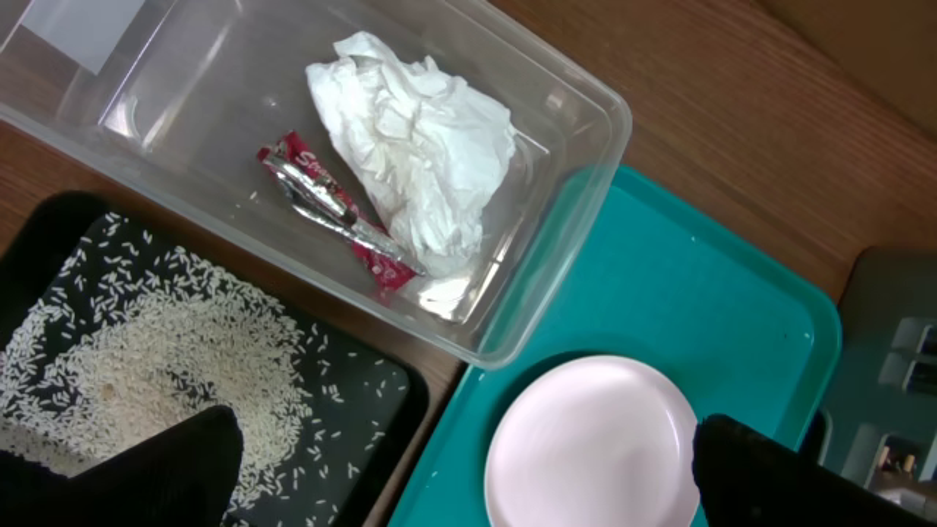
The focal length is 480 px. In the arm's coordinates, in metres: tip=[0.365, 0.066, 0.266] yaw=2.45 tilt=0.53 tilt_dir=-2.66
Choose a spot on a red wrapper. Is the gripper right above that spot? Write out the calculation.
Red wrapper: at (391, 273)
Spot straight below the gripper: (399, 332)
Error right in the image ≈ 0.000 m
Error up in the image ≈ 0.033 m
Image right, in the arm's axes = (cos(yaw), sin(yaw)) = (cos(2.45), sin(2.45)) = (-0.770, 0.638)
Image up, in the arm's axes = (-sin(yaw), cos(yaw)) = (-0.638, -0.770)
Move = error right · image right + error up · image up = 0.000 · (-0.770, 0.638) + 0.033 · (-0.638, -0.770) = (-0.021, -0.025) m
Target = tip + move = (0.365, 0.066) + (-0.021, -0.025) = (0.344, 0.041) m
Distance to move = √((-0.021)² + (-0.025)²) = 0.033 m
Lined up (within 0.02 m)? 0.033 ≥ 0.02, so no
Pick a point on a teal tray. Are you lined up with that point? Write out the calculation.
Teal tray: at (675, 299)
Spot straight below the gripper: (399, 332)
Error right in the image ≈ 0.241 m
Error up in the image ≈ 0.014 m
Image right, in the arm's axes = (cos(yaw), sin(yaw)) = (cos(2.45), sin(2.45)) = (-0.770, 0.638)
Image up, in the arm's axes = (-sin(yaw), cos(yaw)) = (-0.638, -0.770)
Move = error right · image right + error up · image up = 0.241 · (-0.770, 0.638) + 0.014 · (-0.638, -0.770) = (-0.195, 0.143) m
Target = tip + move = (0.365, 0.066) + (-0.195, 0.143) = (0.170, 0.209) m
Distance to move = √((-0.195)² + 0.143²) = 0.242 m
Lined up (within 0.02 m)? 0.242 ≥ 0.02, so no
